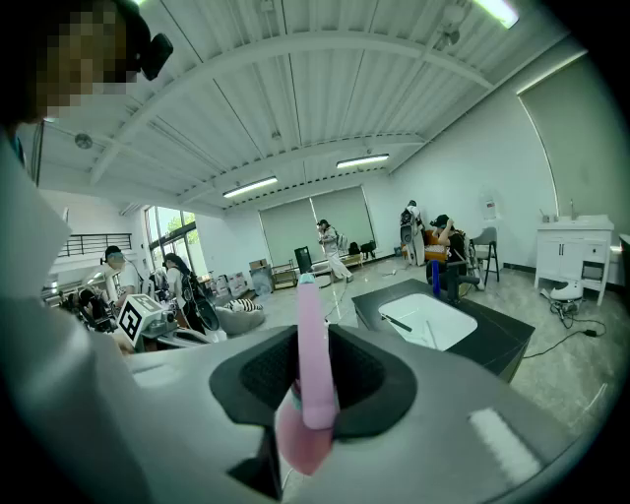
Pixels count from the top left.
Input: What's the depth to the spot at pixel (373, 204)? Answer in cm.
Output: 461.4 centimeters.
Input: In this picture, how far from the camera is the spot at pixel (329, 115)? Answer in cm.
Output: 177.1 centimeters.
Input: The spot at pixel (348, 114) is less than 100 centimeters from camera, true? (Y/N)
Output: N.
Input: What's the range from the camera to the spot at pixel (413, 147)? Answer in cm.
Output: 281.4 centimeters.
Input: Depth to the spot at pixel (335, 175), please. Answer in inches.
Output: 171.9 inches.
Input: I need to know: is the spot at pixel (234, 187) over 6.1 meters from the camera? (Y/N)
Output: N.
